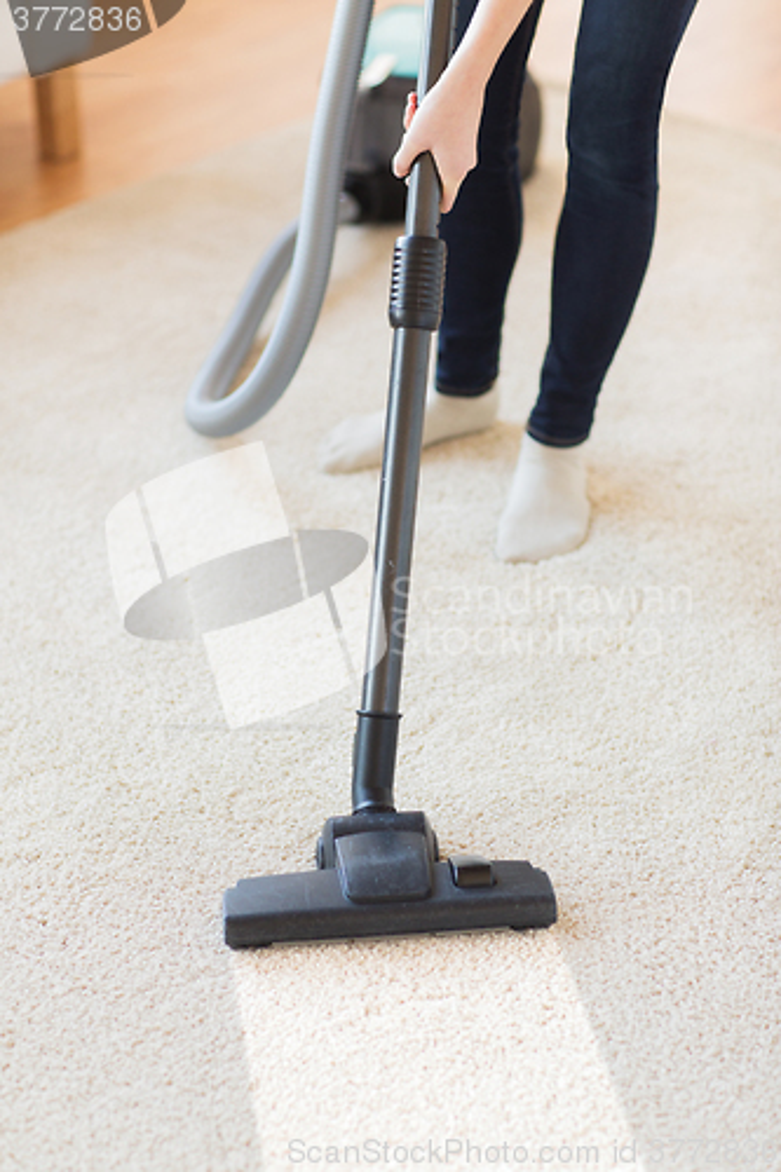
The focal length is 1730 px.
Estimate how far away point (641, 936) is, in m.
1.47
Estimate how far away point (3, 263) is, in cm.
253.3
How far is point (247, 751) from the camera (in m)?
1.65
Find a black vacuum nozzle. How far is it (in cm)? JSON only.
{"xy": [385, 889], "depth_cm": 140.3}
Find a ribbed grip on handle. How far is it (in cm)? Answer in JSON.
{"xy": [418, 284], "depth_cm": 144.2}
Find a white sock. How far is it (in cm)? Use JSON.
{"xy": [435, 430], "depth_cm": 210.8}
